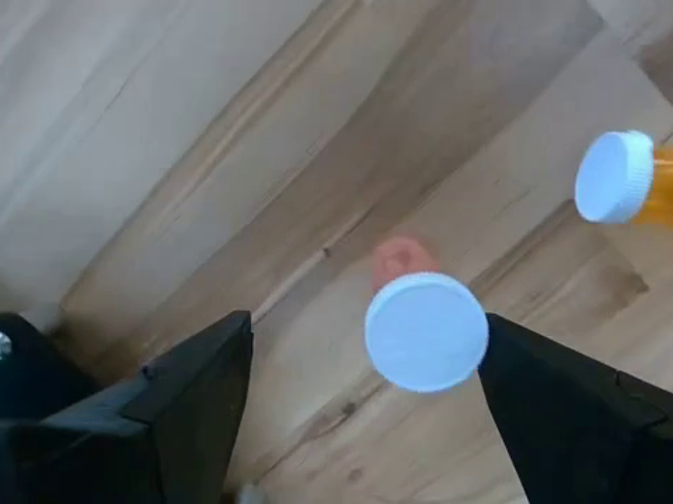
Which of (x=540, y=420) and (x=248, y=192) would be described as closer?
(x=540, y=420)

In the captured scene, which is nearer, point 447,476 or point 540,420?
point 540,420

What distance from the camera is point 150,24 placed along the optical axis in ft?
0.481

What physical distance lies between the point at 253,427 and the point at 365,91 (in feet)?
0.437

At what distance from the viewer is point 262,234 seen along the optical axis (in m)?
0.161

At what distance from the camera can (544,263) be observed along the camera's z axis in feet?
0.520

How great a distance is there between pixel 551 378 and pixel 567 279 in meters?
0.094

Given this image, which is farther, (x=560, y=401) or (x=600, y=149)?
(x=600, y=149)

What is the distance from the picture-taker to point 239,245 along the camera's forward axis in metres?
0.162

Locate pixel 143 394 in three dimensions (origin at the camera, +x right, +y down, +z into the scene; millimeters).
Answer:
(-28, 20, 64)

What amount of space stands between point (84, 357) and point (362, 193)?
0.412ft

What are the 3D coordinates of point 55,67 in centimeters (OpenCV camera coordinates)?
(-9.5, -6.2, 15.1)

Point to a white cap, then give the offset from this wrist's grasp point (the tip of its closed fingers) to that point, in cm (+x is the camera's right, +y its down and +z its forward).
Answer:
[425, 332], offset (0.9, -0.4, -1.7)

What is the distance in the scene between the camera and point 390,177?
6.08 inches

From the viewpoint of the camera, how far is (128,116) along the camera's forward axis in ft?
0.505

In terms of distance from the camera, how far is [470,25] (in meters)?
0.143

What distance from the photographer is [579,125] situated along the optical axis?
148mm

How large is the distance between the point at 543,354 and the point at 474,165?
8.5cm
